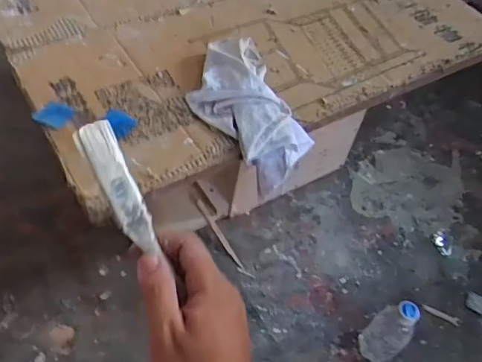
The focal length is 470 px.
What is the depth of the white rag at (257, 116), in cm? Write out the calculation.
Opposite edges: (207, 46), (288, 177)
True span ≈ 18.4 cm
Apparent span = sqrt((288 - 207)^2 + (177 - 46)^2) = 154 px
Distance = focal length * true span / apparent span = 470 * 18.4 / 154 = 56.2 cm
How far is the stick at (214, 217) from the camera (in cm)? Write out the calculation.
Opposite edges: (199, 180), (238, 267)
True span ≈ 18.2 cm
Apparent span = sqrt((238 - 199)^2 + (267 - 180)^2) = 95 px
Distance = focal length * true span / apparent span = 470 * 18.2 / 95 = 90.0 cm
